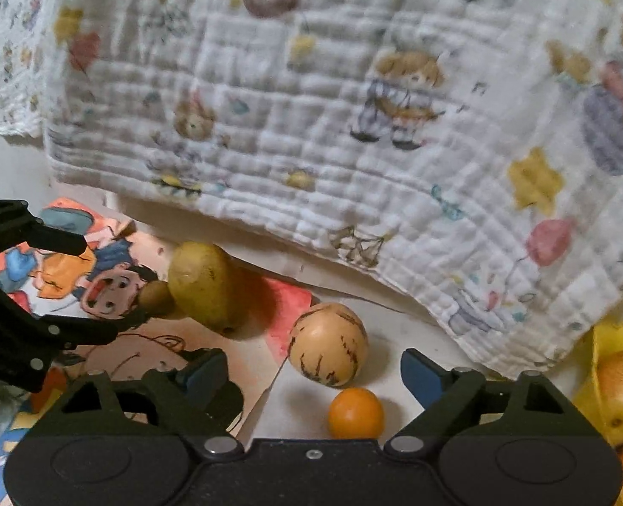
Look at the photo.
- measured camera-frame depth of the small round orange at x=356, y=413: 16 cm
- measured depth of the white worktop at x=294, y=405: 18 cm
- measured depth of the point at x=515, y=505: 3 cm
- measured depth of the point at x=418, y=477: 4 cm
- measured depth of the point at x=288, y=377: 20 cm
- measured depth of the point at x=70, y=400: 6 cm
